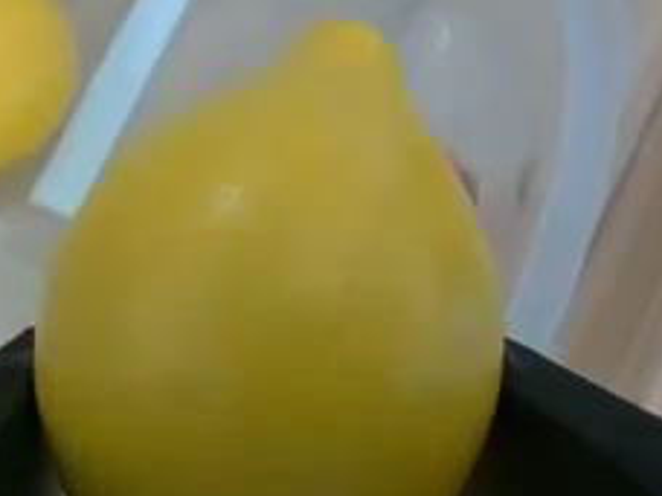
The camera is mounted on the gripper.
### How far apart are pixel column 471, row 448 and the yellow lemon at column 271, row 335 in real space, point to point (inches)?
1.0 inches

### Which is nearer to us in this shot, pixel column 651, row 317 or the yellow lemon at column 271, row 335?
the yellow lemon at column 271, row 335

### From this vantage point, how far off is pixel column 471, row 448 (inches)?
3.5 inches

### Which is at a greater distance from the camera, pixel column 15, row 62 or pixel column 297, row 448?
pixel column 15, row 62

